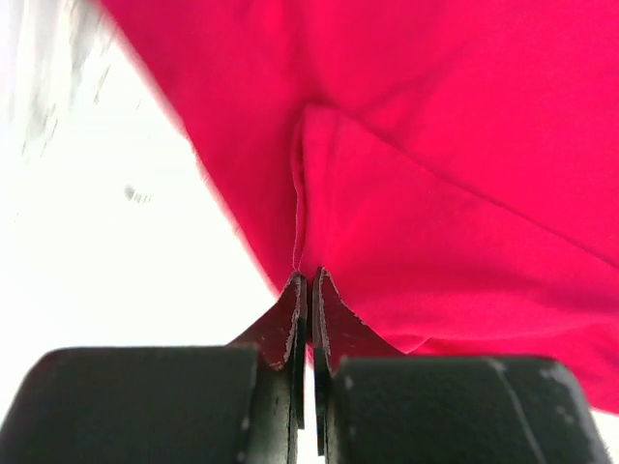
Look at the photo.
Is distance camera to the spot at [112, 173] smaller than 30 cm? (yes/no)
yes
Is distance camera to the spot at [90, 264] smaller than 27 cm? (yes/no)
yes
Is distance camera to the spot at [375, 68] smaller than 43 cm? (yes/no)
yes
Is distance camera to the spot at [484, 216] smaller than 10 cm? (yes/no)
no
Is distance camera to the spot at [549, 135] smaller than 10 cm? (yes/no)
no
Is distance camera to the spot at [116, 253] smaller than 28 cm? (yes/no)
yes
